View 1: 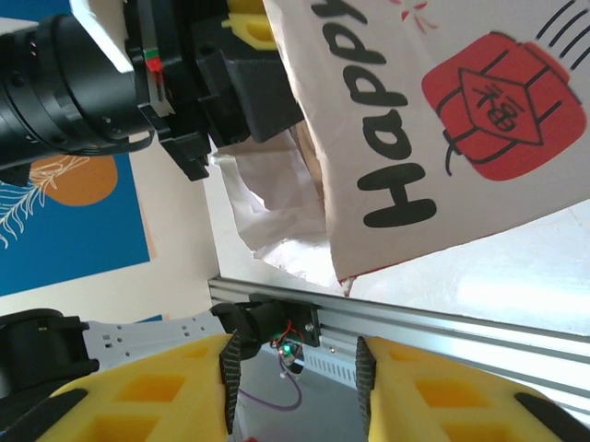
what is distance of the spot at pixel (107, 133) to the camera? Roughly 6.8 inches from the viewpoint.
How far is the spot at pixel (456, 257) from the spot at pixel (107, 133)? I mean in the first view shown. Close to 12.8 inches.
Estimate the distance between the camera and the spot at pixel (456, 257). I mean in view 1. Maybe 14.2 inches.
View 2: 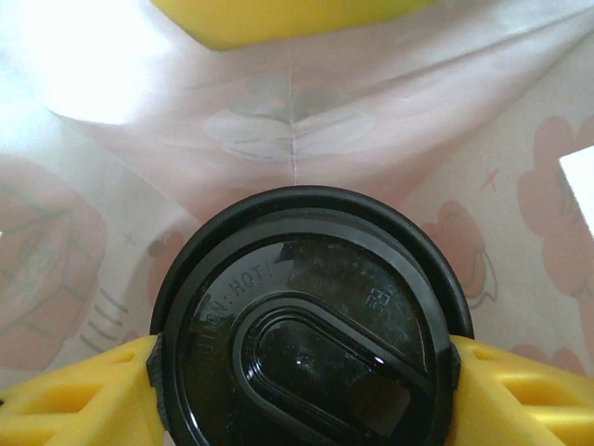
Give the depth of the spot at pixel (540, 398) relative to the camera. The depth is 2.8 inches.
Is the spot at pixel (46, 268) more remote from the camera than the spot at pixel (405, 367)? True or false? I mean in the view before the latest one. True.
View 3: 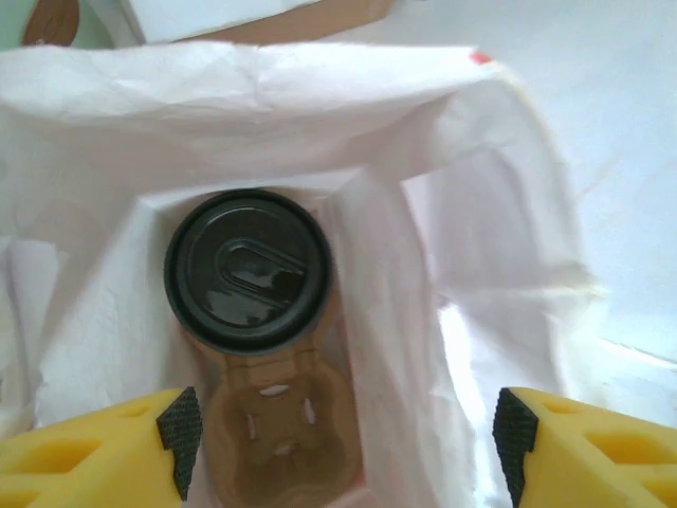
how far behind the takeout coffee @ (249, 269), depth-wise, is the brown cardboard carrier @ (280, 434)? The brown cardboard carrier @ (280, 434) is 3.9 inches farther back.
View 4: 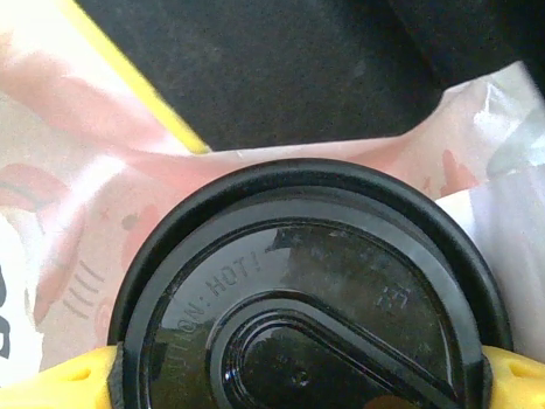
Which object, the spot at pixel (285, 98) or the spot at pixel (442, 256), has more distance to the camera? The spot at pixel (442, 256) is further.
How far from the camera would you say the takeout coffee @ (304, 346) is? Close to 3.4 inches.
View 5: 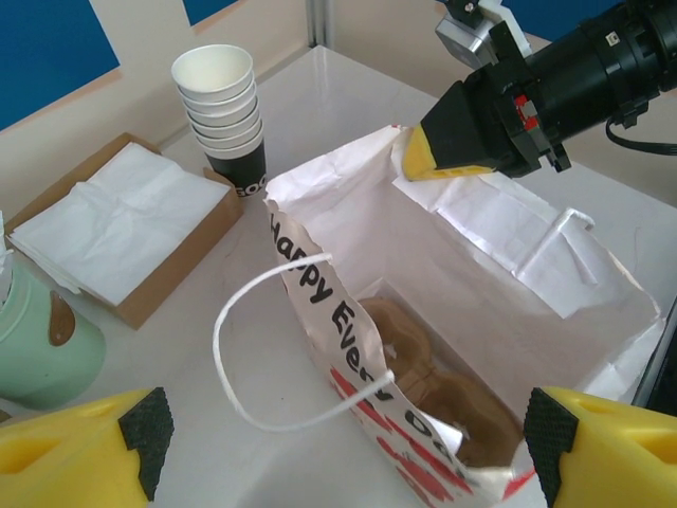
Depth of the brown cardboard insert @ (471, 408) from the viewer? I'd estimate 15.0 inches.
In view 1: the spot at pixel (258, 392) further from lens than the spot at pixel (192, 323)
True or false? True.
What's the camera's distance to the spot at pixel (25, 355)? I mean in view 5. I'd estimate 14.5 inches.
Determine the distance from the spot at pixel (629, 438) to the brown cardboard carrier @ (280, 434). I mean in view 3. It's about 11.2 inches.
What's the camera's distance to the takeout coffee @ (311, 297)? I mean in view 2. The takeout coffee @ (311, 297) sits about 3.4 inches away.
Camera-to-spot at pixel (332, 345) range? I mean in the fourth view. Depth: 3.4 inches.
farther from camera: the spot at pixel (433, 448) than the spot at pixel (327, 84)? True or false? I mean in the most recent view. False.
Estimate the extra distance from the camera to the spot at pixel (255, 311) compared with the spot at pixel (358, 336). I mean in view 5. The spot at pixel (255, 311) is farther by 11.0 inches.
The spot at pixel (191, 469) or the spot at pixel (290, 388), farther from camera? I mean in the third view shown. I think the spot at pixel (290, 388).
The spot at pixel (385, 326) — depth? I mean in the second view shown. 3.4 inches from the camera.
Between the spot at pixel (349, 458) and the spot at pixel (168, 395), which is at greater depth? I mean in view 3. The spot at pixel (349, 458) is deeper.
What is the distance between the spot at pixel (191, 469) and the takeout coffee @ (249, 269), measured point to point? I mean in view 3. The distance is about 5.2 inches.
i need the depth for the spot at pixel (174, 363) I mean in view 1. Maybe 2.9 inches.
